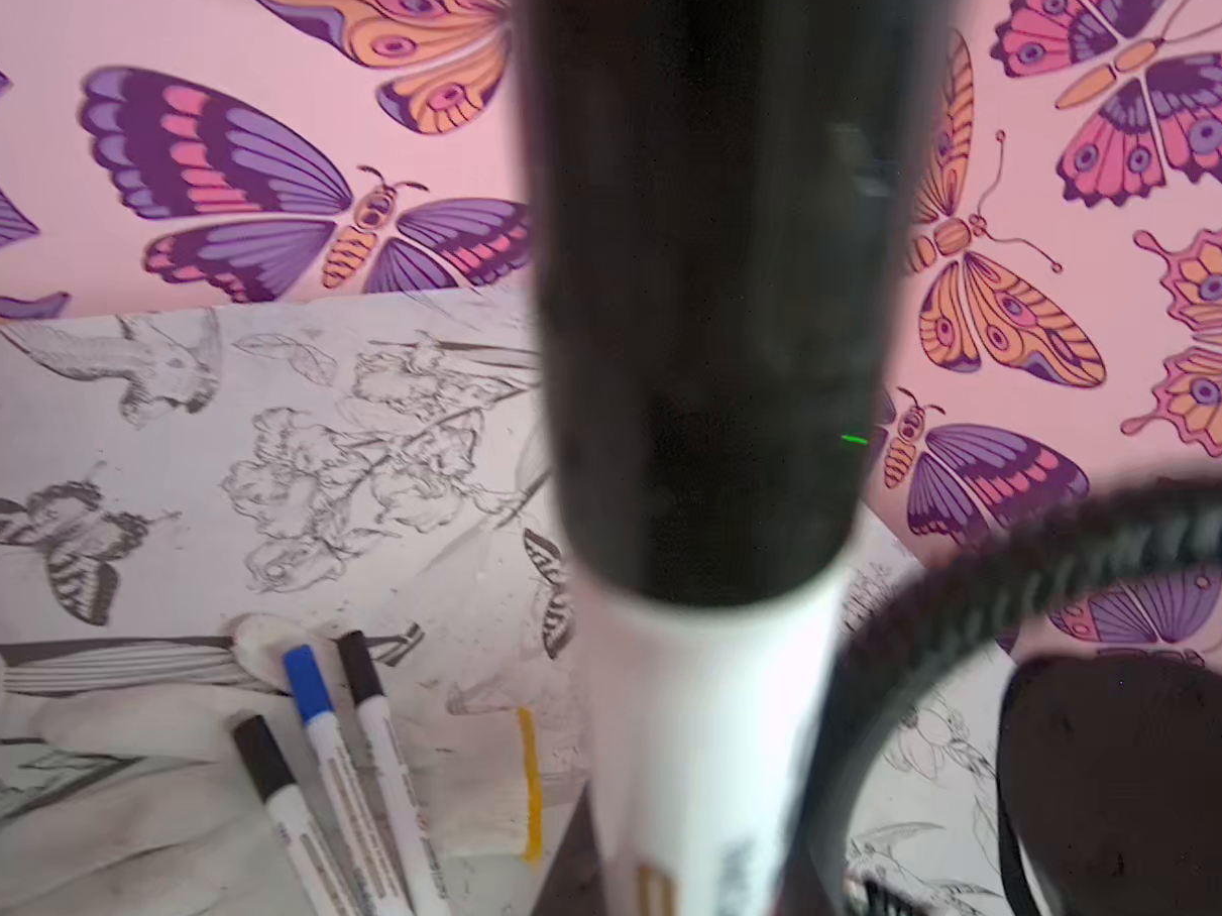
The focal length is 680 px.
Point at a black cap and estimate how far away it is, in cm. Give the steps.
Location: (252, 736)
Opposite edges: (244, 719), (278, 790)
Apparent size = √((278 - 244)² + (790 - 719)²) = 79 px
Actual size ≈ 3.3 cm
Distance from the camera = focal length · actual size / apparent size = 680 · 3.3 / 79 = 28.4 cm
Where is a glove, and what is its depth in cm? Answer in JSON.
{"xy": [138, 884], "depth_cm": 25.8}
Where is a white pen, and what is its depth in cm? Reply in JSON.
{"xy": [360, 670], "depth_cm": 33.4}
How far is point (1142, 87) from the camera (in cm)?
54.5
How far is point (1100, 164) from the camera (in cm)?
57.1
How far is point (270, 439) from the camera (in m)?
0.43
